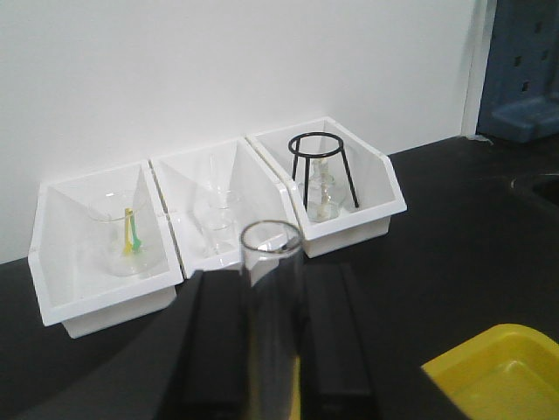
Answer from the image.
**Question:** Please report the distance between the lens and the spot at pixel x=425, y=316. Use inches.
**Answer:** 19.5

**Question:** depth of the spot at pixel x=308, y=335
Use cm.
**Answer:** 8.8

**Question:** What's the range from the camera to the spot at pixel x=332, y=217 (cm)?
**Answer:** 64.2

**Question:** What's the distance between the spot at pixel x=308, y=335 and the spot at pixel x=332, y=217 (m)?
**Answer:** 0.561

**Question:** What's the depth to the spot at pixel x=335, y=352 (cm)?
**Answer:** 8.3

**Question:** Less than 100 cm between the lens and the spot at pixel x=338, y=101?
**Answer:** yep

